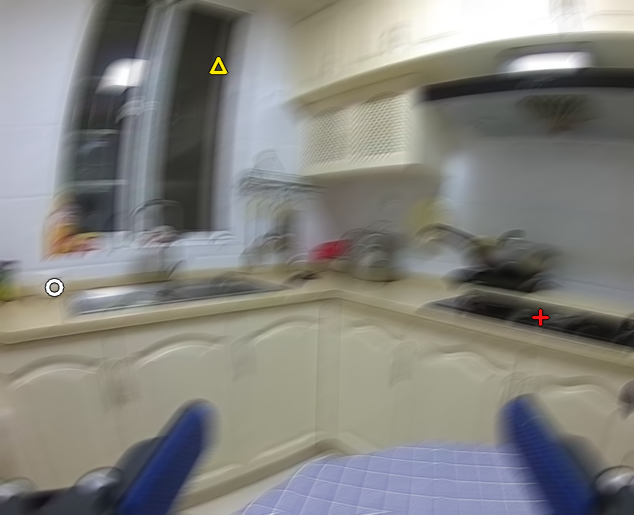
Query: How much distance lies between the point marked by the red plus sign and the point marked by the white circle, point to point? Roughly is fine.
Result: 1.7 metres
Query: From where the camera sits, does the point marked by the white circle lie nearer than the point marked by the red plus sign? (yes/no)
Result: no
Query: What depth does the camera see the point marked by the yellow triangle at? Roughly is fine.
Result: 1.7 metres
